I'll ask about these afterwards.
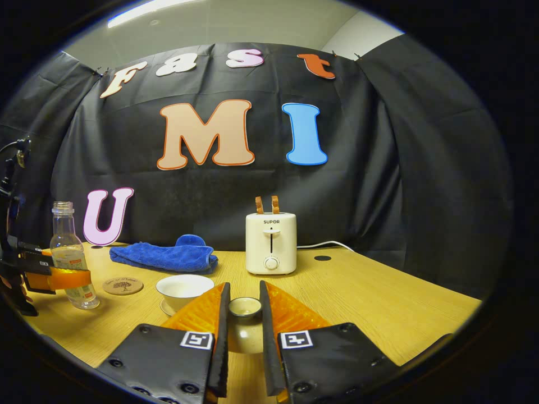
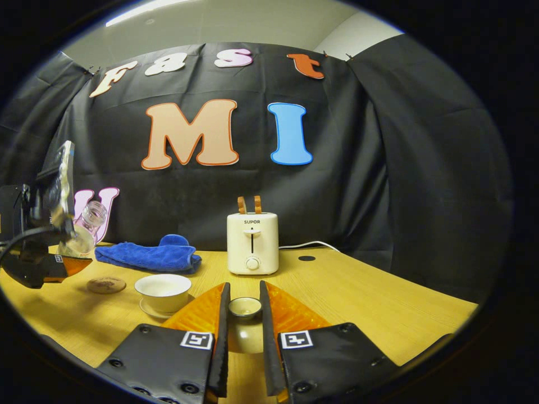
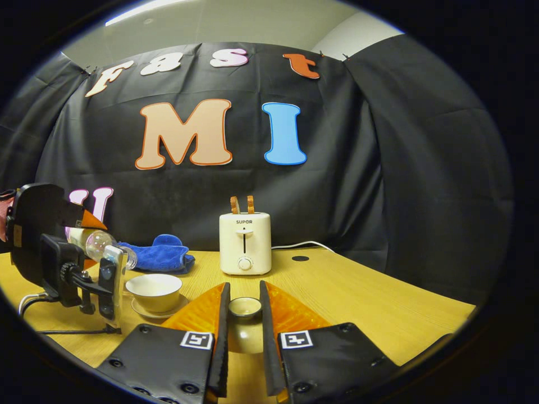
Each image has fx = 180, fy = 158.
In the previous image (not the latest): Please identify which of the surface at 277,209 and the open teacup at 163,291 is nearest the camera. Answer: the open teacup at 163,291
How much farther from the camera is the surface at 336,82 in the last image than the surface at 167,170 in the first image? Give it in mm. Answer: 121 millimeters
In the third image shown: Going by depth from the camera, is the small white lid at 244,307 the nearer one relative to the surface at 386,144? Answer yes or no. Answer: yes
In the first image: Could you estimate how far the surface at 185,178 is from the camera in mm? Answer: about 661 millimeters
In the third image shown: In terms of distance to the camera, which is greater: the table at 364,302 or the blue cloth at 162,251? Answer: the blue cloth
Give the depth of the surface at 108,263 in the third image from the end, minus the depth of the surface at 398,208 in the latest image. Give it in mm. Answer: -255 millimeters
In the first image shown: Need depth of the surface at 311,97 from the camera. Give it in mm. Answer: about 709 millimeters
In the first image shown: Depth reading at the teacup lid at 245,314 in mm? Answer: about 96 millimeters
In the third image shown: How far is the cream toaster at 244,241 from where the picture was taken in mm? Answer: about 426 millimeters
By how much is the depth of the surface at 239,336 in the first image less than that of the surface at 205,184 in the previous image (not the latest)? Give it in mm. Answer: 588 millimeters
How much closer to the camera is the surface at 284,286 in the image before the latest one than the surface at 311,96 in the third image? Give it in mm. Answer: 374 millimeters
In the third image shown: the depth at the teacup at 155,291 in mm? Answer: about 216 millimeters
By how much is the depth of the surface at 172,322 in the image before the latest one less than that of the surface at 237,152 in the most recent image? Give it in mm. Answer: 611 millimeters
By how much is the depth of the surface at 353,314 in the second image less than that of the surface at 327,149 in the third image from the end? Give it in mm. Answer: 504 millimeters
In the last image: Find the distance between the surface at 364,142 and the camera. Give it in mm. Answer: about 732 millimeters
